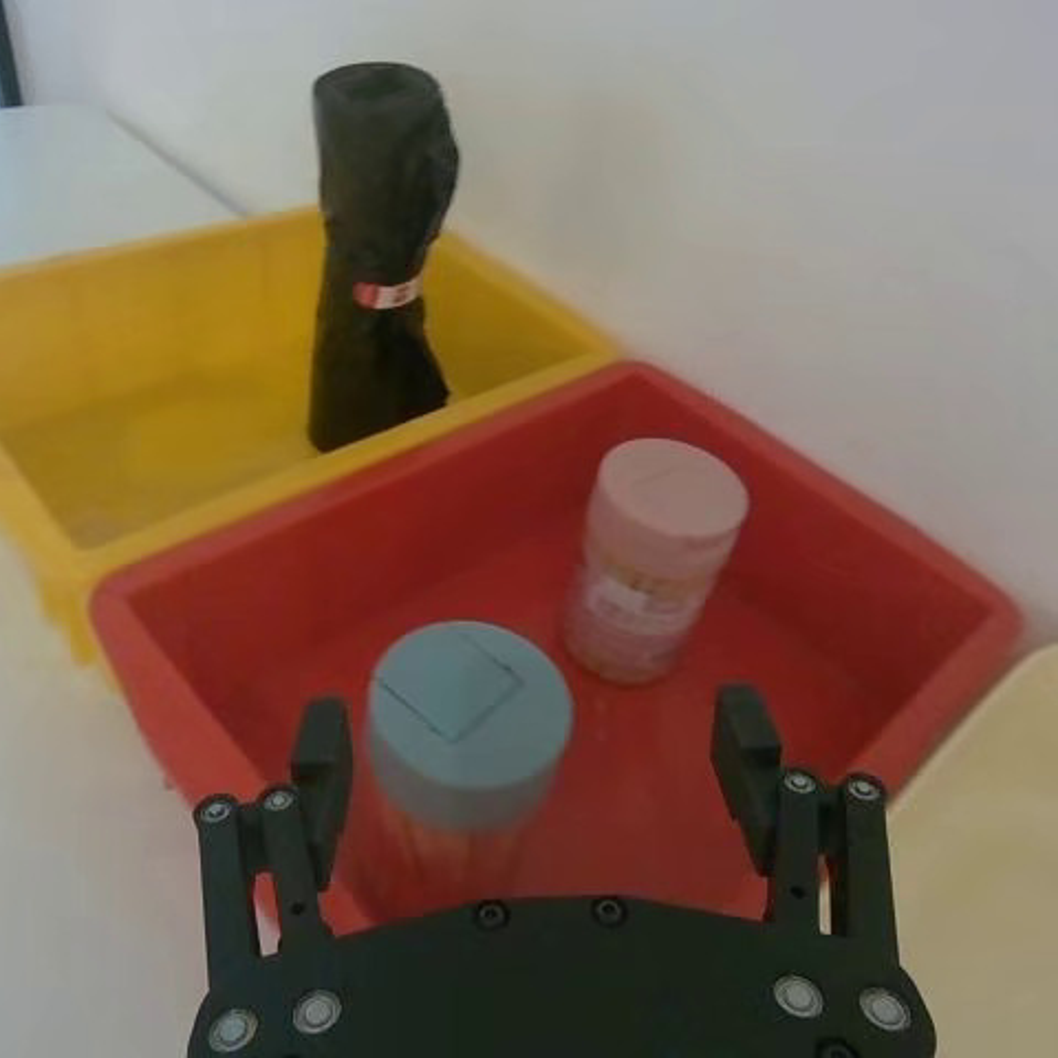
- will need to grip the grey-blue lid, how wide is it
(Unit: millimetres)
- ~47 millimeters
